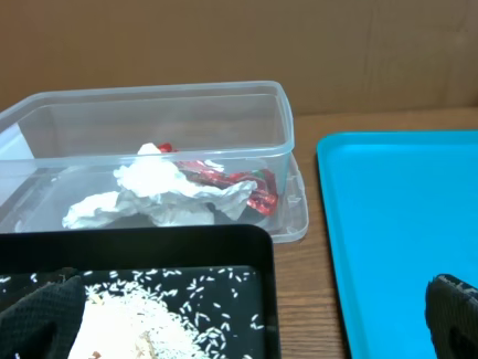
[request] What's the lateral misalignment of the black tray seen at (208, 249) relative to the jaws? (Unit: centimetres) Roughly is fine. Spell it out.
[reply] Four centimetres left.
